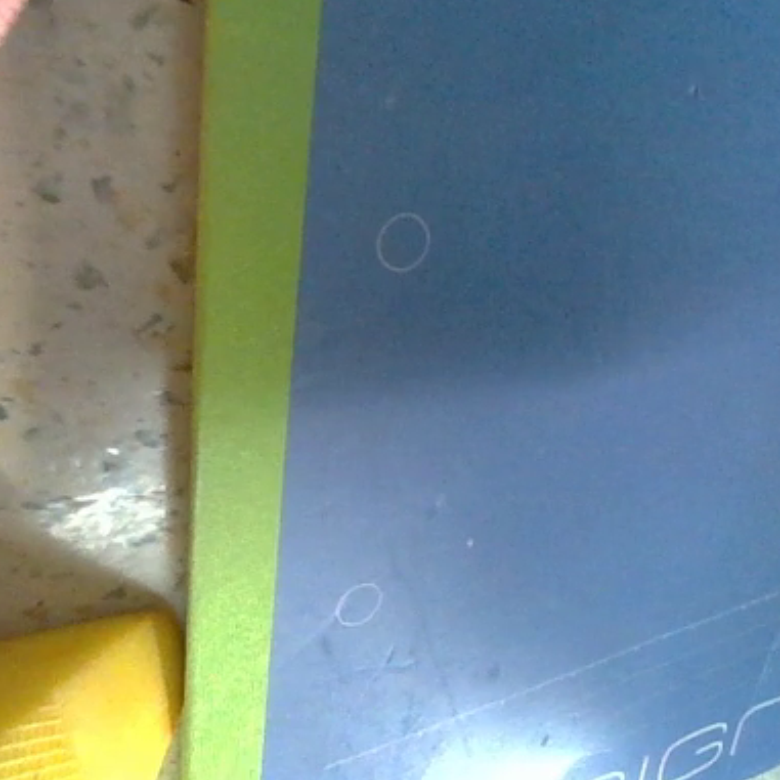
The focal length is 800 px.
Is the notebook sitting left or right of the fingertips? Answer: Going by the photo, right.
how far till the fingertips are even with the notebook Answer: Roughly 3.2 cm ahead of the tips.
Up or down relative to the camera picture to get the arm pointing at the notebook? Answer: The answer is up.
